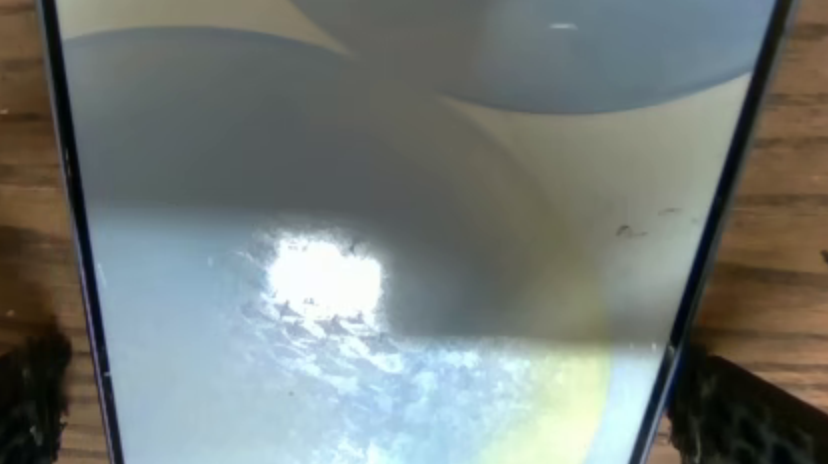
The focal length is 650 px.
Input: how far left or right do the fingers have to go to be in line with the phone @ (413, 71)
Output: 0.5 cm right
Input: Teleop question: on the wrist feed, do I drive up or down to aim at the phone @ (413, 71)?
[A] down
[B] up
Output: B
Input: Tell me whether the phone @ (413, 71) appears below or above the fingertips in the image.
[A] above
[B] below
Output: A
